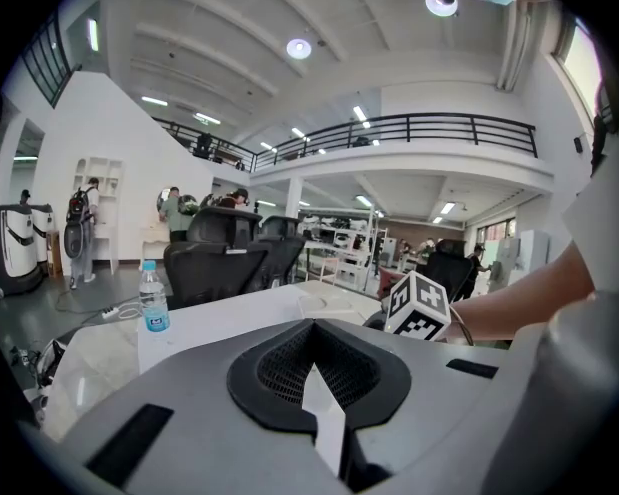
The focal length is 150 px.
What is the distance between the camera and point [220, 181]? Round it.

440 cm

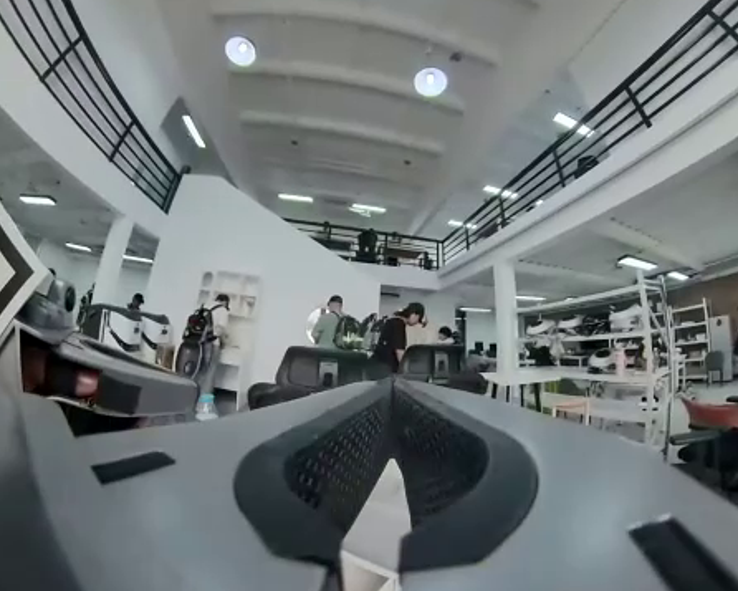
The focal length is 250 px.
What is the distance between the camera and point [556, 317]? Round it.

284 cm

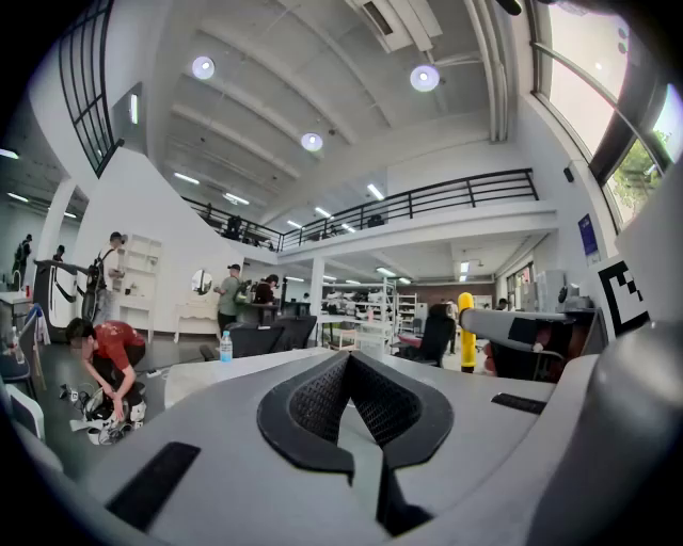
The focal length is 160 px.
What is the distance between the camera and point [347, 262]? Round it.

578 cm

